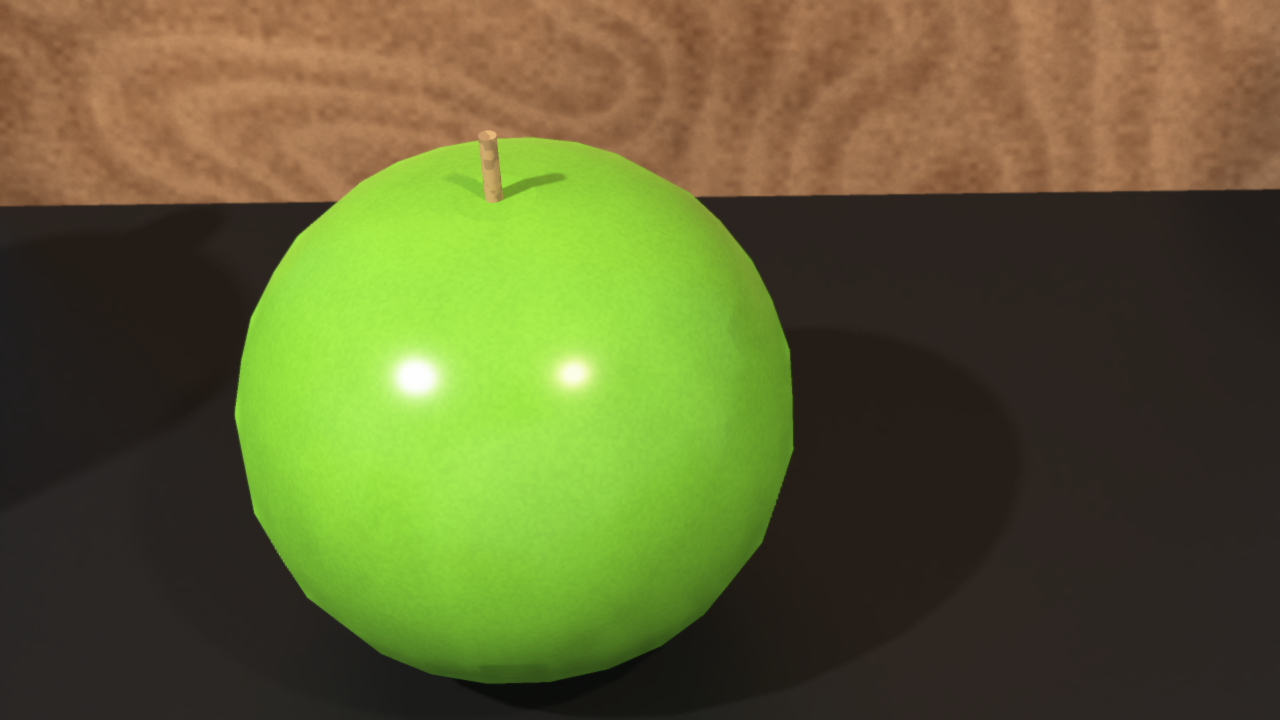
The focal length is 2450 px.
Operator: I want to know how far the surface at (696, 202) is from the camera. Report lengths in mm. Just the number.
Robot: 356
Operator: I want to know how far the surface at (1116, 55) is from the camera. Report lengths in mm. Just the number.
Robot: 444
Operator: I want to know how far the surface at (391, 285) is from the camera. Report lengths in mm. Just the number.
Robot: 329
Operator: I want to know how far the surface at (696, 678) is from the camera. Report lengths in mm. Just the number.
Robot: 368
